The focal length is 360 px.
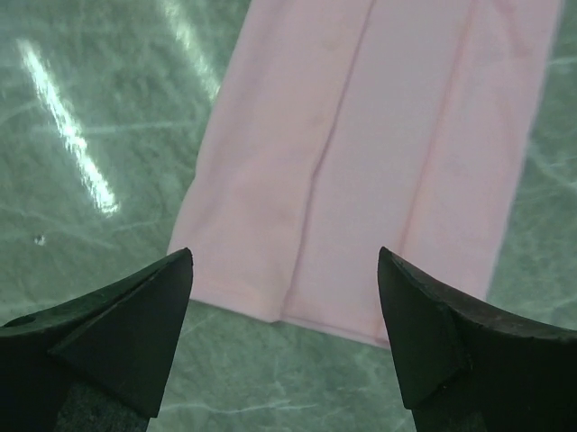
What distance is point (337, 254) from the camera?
11.54 inches

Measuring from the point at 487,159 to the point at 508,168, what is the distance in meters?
0.023

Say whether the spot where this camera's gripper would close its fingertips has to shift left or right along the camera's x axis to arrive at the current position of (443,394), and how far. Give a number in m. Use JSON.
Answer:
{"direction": "right", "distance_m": 0.040}

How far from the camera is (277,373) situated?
0.281m

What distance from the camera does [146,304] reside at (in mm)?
104

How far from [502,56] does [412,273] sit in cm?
31.3

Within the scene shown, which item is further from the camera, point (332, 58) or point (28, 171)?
point (332, 58)

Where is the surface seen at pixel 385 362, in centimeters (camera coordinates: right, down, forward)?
(7.5, 12.5, 29.6)

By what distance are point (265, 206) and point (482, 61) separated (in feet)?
0.793

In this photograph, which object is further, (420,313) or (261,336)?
(261,336)

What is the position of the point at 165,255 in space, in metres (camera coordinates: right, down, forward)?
(-0.100, 0.031, 0.271)

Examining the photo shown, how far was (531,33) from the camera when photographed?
33.4 cm

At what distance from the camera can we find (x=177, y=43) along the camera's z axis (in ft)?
0.915

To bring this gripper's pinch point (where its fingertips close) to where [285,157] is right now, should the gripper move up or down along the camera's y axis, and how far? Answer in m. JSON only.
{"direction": "up", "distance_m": 0.065}

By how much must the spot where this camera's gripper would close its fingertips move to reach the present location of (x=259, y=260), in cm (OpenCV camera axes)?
(-2.4, 1.8, 13.3)

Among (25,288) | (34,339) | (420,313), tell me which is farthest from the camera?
(25,288)

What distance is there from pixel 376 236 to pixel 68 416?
255mm

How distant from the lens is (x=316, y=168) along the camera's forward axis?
0.293 meters

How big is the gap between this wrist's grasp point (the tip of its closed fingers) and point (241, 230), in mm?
137

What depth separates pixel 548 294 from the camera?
325mm

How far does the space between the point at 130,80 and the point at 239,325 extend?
209 mm

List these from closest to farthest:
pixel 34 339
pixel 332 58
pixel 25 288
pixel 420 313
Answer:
pixel 34 339
pixel 420 313
pixel 25 288
pixel 332 58

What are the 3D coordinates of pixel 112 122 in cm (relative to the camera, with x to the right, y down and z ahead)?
(-14.0, -7.0, 26.9)

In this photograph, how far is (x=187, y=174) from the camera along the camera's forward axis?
0.276 m

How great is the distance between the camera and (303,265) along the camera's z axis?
288mm

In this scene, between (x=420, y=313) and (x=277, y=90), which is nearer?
(x=420, y=313)

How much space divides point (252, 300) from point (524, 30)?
35.3 centimetres
